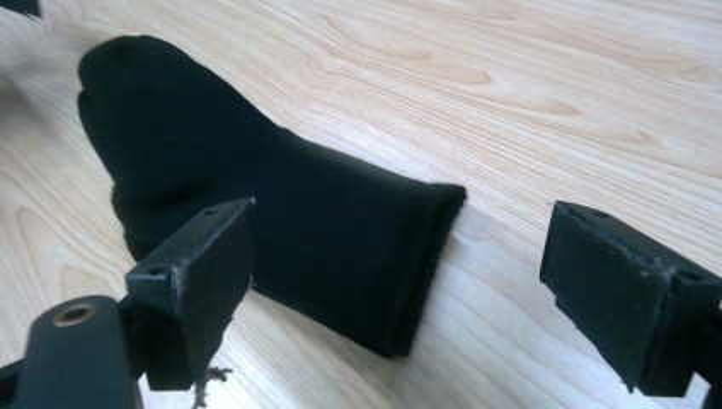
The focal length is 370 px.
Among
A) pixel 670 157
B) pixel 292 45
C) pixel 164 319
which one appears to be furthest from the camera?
pixel 292 45

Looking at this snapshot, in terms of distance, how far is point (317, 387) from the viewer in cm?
13.6

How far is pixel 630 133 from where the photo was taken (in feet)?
0.60

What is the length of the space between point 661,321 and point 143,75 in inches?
10.10

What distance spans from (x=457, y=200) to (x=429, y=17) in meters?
0.16

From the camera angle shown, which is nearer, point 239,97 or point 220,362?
point 220,362

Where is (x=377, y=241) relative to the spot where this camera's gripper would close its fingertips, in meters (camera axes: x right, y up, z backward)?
(-0.002, -0.009, -0.040)

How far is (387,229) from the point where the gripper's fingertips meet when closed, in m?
0.04

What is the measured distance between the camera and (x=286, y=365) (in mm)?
142

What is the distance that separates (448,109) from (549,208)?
0.08 meters

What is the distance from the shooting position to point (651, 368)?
6.6 cm

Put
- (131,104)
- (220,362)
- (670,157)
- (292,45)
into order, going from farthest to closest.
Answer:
(292,45), (131,104), (670,157), (220,362)

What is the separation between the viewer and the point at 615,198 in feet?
0.54

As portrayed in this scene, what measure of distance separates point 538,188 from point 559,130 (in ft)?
0.13

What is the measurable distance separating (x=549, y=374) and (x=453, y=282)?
0.04m

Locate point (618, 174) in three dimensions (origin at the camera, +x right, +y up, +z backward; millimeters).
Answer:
(120, 14, -170)

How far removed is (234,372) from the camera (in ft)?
0.47

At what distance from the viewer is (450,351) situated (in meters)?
0.14

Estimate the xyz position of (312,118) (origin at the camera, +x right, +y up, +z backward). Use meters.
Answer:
(-0.028, 0.050, -0.215)

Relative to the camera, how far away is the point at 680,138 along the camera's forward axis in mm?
177

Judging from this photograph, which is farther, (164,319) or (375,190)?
(375,190)

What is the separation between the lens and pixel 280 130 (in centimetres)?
20.1

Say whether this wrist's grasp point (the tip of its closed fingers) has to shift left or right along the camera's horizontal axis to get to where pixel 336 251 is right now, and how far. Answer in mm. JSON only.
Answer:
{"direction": "left", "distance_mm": 19}

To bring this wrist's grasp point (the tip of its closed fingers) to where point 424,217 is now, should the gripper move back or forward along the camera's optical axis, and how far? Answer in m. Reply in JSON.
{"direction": "forward", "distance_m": 0.042}

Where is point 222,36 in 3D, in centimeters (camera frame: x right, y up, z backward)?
(-10.3, 12.5, -27.6)

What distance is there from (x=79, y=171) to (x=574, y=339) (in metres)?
0.26

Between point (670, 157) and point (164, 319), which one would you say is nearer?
point (164, 319)
